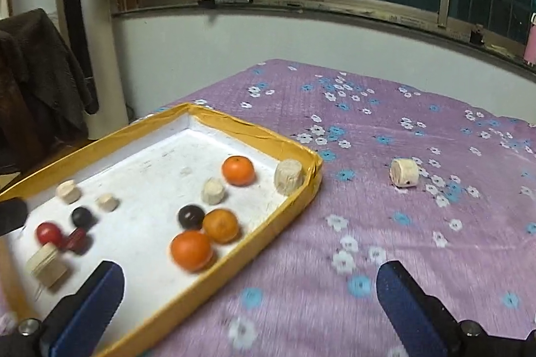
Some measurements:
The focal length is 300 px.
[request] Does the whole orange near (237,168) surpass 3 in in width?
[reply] no
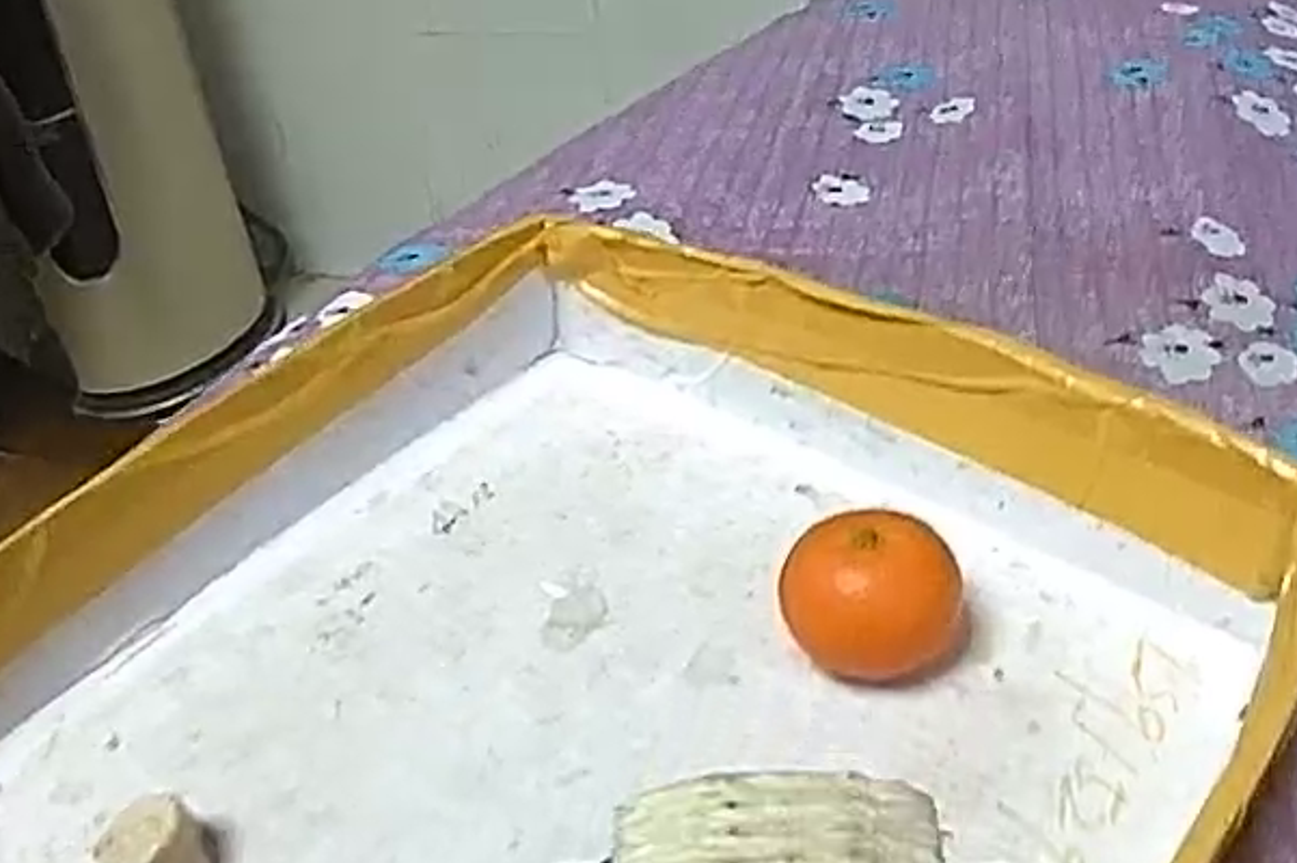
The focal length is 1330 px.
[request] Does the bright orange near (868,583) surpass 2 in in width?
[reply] no
